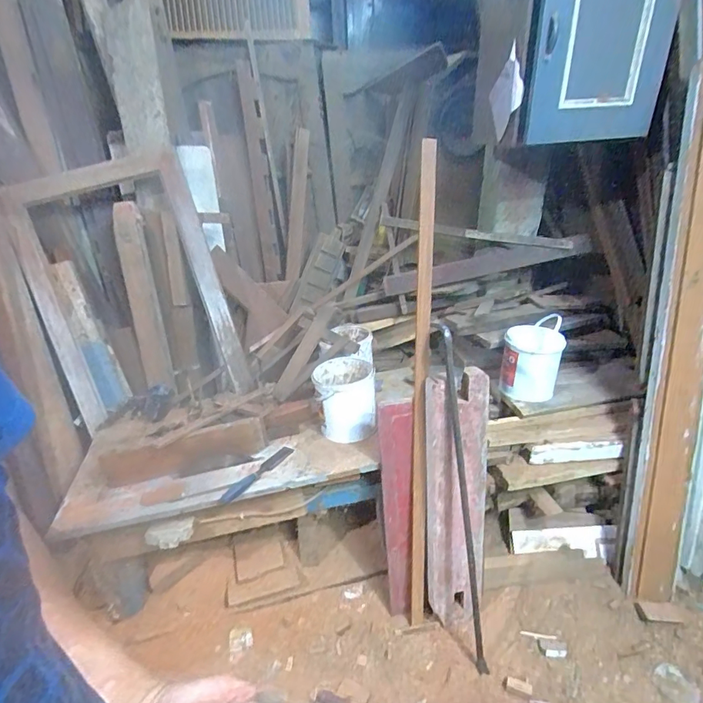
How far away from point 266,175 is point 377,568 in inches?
65.75

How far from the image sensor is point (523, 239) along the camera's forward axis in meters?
1.710

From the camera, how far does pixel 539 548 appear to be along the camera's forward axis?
152.8 cm

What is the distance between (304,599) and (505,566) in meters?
0.666

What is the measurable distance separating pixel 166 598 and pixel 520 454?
1.160 meters

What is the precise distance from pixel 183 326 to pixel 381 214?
3.184 feet

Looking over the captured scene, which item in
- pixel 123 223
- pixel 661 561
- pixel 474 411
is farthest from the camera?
pixel 123 223

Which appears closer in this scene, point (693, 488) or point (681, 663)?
point (681, 663)

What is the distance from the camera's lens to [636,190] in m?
1.642

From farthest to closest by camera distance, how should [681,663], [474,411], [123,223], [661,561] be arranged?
[123,223] > [661,561] > [681,663] > [474,411]

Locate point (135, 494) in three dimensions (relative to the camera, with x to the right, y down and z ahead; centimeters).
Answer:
(-56.6, 37.5, 117.2)

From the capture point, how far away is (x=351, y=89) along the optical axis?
2.230 metres

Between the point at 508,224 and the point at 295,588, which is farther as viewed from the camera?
the point at 508,224

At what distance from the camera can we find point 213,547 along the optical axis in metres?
1.413

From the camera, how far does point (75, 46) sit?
1836 mm

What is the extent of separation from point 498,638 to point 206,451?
1.004m

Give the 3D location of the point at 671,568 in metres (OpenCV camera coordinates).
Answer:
(0.998, 0.675, 1.395)

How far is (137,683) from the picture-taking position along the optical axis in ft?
1.302

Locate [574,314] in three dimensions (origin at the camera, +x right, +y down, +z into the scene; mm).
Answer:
(835, -140, 1674)

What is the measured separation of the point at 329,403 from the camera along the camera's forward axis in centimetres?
125.7

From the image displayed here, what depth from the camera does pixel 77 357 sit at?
1.731 m

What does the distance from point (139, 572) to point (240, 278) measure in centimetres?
109.1

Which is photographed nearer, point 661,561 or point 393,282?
point 661,561
